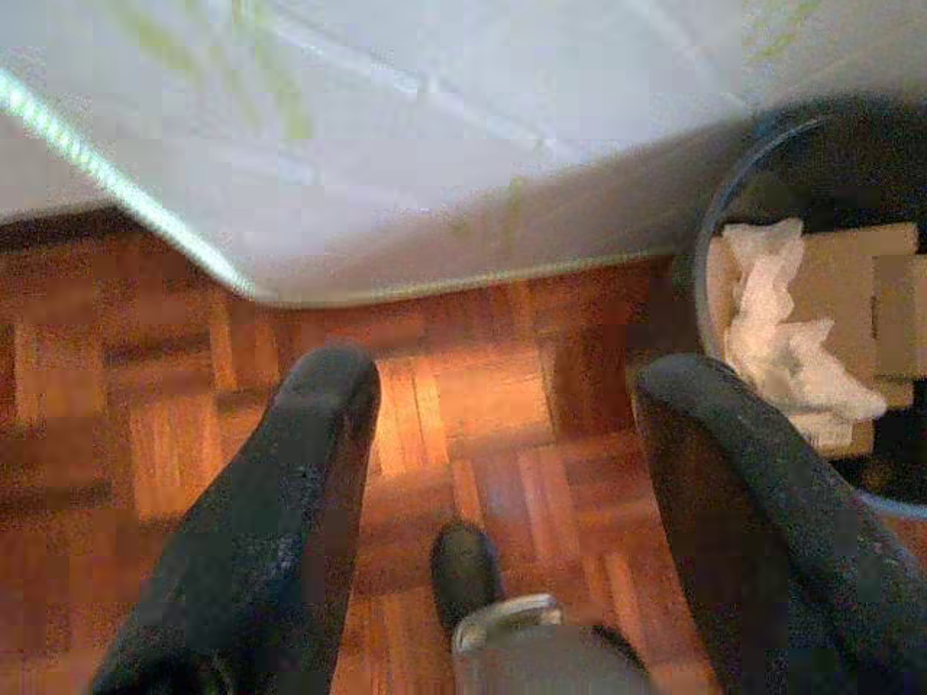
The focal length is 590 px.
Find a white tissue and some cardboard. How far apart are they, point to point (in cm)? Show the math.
White tissue: at (779, 358), depth: about 51.5 cm
Cardboard: at (900, 274), depth: about 48.3 cm
Gap across the image: about 11.1 cm
Depth gap = 51.5 - 48.3 = 3.2 cm
Total distance = sqrt(gap across the image^2 + depth gap^2) = sqrt(11.1^2 + 3.2^2) = 11.6 cm
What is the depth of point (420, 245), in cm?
54.1
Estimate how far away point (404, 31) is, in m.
0.275
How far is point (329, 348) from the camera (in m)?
0.099
